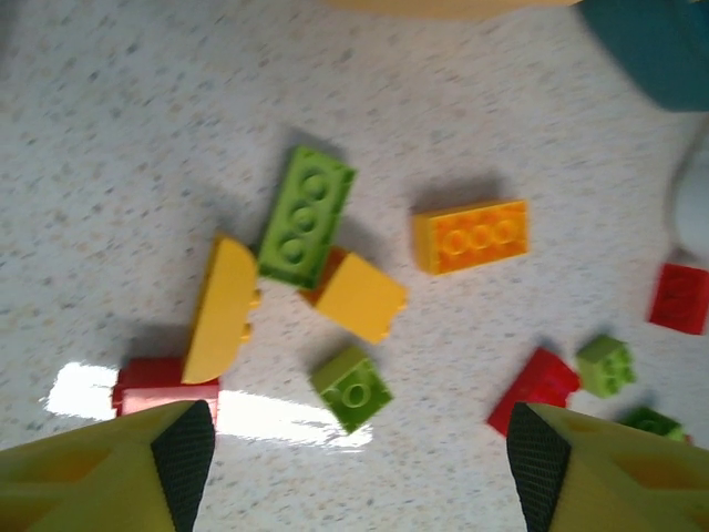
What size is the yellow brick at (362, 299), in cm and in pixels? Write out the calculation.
Actual size ≈ 4.0 cm
Opposite edges: (324, 274), (392, 319)
Apparent size = √((392 - 324)² + (319 - 274)²) = 82 px
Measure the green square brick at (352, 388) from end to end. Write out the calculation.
Actual size ≈ 3.6 cm
Opposite edges: (332, 360), (372, 415)
Apparent size = √((372 - 332)² + (415 - 360)²) = 68 px
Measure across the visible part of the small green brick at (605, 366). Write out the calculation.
Actual size ≈ 4.1 cm
Opposite edges: (599, 337), (612, 395)
Apparent size = √((612 - 599)² + (395 - 337)²) = 59 px
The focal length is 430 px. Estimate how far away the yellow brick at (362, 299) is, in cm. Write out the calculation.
Depth = focal length × actual size / apparent size = 430 × 4.0 / 82 = 21.0 cm
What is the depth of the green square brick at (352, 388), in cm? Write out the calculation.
Depth = focal length × actual size / apparent size = 430 × 3.6 / 68 = 22.8 cm
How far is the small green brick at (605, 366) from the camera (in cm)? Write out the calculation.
Depth = focal length × actual size / apparent size = 430 × 4.1 / 59 = 29.9 cm
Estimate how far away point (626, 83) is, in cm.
28.0
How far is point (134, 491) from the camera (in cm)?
6.2
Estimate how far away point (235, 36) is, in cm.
19.0
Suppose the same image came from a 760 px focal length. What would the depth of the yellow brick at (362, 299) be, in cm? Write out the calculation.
Depth = focal length × actual size / apparent size = 760 × 4.0 / 82 = 37.1 cm
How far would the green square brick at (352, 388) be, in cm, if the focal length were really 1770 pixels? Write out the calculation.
Depth = focal length × actual size / apparent size = 1770 × 3.6 / 68 = 93.7 cm
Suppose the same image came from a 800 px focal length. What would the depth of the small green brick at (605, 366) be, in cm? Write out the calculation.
Depth = focal length × actual size / apparent size = 800 × 4.1 / 59 = 55.6 cm
